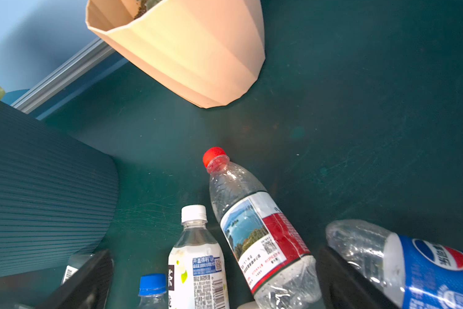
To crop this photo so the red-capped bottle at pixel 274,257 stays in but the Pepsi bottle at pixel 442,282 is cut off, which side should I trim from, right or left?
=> right
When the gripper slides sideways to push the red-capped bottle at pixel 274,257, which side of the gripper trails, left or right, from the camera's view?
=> left
